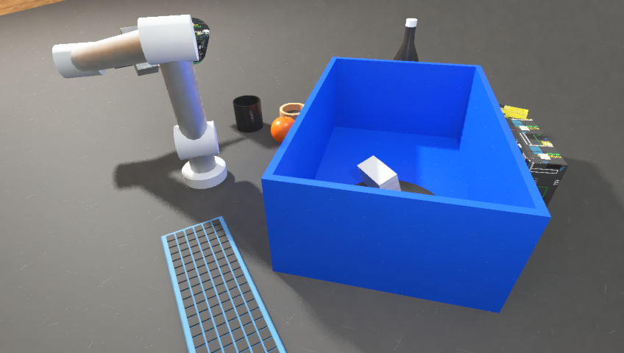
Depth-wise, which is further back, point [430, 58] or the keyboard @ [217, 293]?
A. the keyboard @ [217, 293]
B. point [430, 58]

B.

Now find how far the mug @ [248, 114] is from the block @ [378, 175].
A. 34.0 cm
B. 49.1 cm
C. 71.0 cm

B.

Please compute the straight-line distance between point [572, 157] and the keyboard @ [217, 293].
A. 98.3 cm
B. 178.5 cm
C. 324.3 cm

A.

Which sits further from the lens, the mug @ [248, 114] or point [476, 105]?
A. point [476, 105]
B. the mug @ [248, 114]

B.

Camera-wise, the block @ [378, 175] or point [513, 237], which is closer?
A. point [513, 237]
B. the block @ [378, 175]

A.

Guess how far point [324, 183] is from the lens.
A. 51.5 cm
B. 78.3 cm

A.

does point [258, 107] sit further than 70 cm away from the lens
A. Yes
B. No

A.

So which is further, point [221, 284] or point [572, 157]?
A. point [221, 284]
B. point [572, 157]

B.

